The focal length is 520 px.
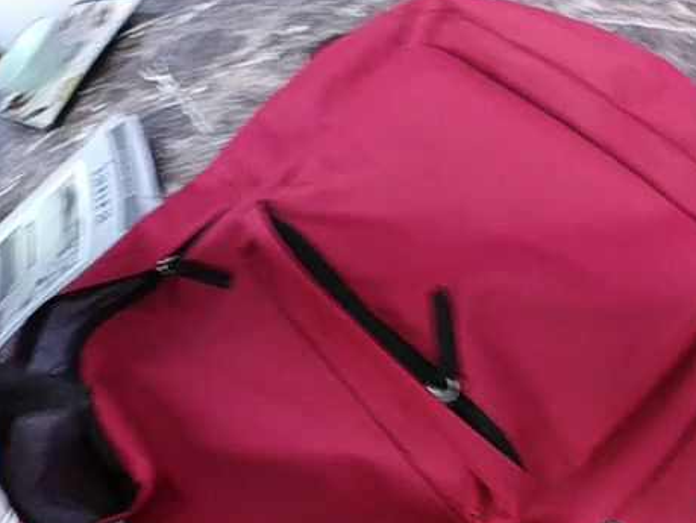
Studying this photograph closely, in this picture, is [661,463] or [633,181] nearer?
[661,463]

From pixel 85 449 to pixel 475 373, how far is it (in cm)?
21.7

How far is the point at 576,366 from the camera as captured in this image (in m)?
0.211

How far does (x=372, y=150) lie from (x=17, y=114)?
556 mm

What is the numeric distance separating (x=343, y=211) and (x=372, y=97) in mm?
76

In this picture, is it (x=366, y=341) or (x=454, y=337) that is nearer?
(x=454, y=337)

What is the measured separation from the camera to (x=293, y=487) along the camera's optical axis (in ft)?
0.824

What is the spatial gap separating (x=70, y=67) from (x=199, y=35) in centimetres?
21.7

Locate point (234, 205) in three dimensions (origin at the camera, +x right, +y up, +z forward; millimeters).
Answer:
(-75, 37, 335)

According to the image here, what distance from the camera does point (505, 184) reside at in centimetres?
25.9

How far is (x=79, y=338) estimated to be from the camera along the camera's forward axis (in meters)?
0.294

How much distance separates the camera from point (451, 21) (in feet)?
0.963

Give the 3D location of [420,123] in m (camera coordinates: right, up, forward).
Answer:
(0.041, 0.078, 0.286)

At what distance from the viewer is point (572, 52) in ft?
0.833

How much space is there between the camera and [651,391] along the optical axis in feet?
0.648

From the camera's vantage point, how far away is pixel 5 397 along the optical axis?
217 millimetres

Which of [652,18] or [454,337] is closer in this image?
[454,337]

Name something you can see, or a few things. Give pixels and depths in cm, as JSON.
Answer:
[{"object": "bag", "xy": [495, 237], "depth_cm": 24.9}]
